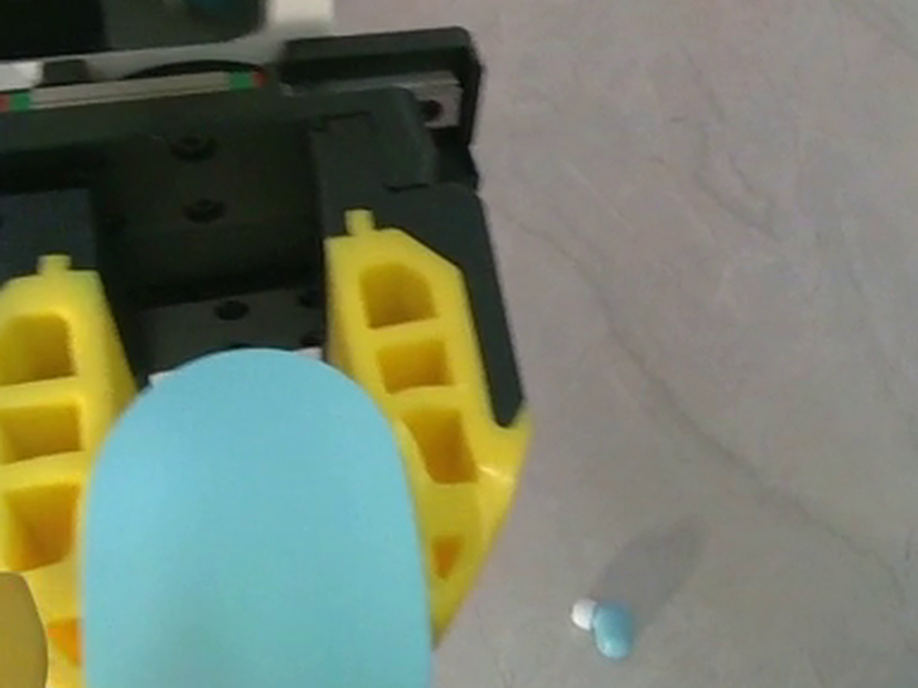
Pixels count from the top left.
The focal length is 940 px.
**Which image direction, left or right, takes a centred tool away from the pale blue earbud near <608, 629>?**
left

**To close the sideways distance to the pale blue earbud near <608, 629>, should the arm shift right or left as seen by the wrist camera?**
right

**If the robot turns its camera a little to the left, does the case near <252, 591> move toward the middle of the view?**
yes

